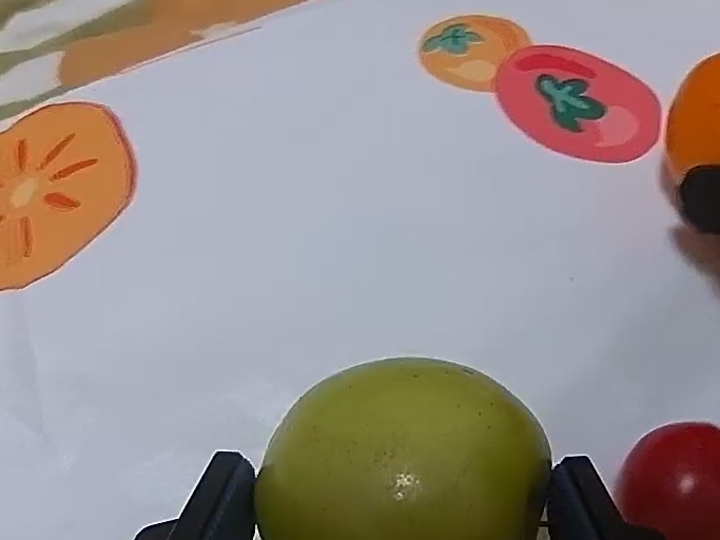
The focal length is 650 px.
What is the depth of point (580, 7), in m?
0.251
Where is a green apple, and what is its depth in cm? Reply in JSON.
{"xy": [406, 477], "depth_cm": 10.3}
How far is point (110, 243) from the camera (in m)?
0.184
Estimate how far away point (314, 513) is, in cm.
10.5
